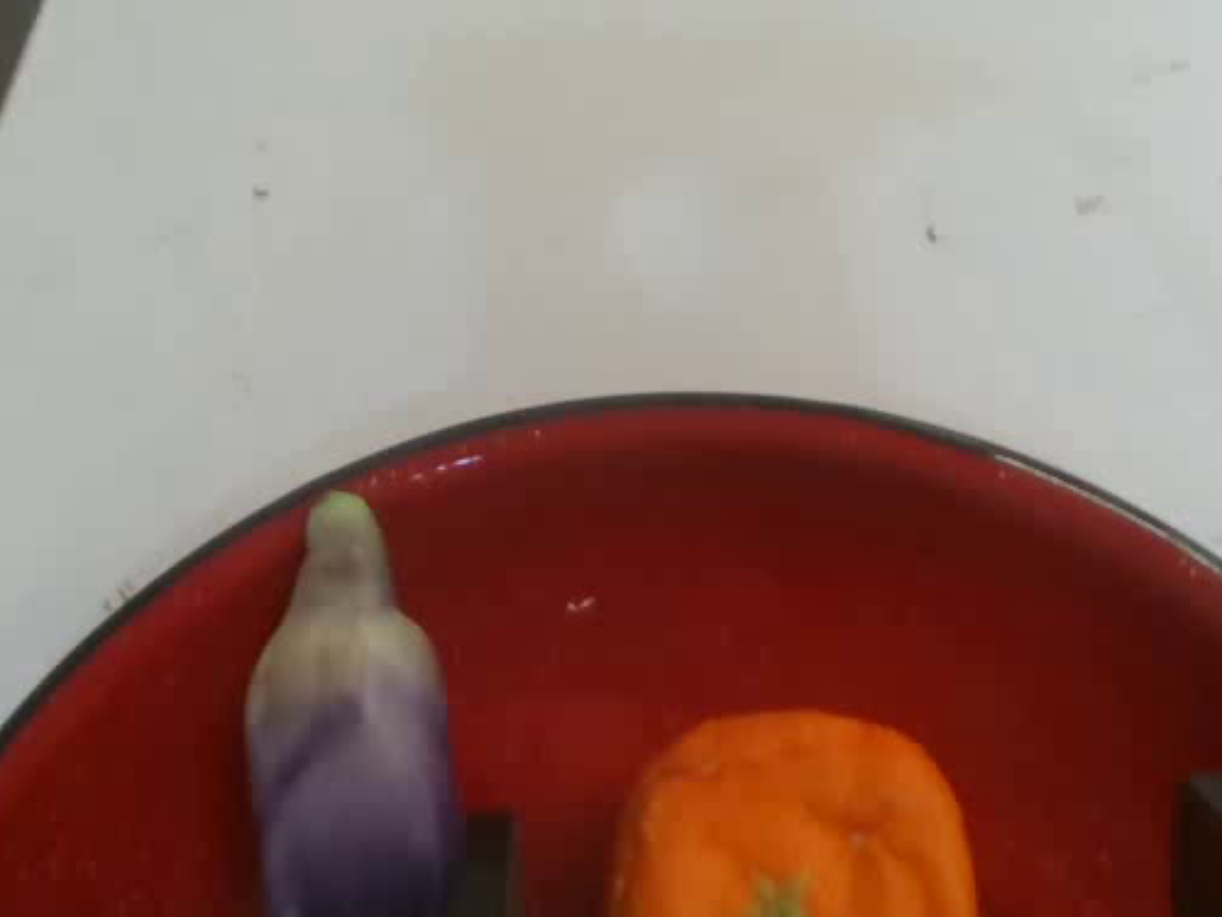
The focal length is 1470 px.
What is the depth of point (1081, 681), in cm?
23.3
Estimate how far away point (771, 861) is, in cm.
19.1
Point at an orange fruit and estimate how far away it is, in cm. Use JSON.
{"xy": [790, 888], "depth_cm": 19.0}
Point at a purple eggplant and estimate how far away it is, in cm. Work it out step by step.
Location: (350, 747)
Endpoints: (248, 750), (445, 730)
Size in the image = sqrt((445 - 248)**2 + (750 - 730)**2) = 198 px
Physical size ~ 2.9 cm
Distance = focal length * physical size / size in the image = 1470 * 2.9 / 198 = 21.5 cm
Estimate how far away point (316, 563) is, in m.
0.23
